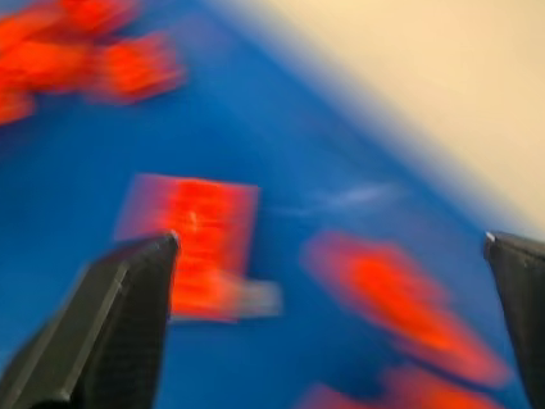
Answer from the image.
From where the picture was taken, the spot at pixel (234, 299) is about 18.7cm away.
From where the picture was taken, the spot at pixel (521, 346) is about 8.9cm away.
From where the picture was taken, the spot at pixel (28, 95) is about 23.3cm away.
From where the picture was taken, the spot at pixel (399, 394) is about 16.5cm away.
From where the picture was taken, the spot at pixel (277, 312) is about 18.5cm away.
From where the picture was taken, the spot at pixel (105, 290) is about 7.0cm away.
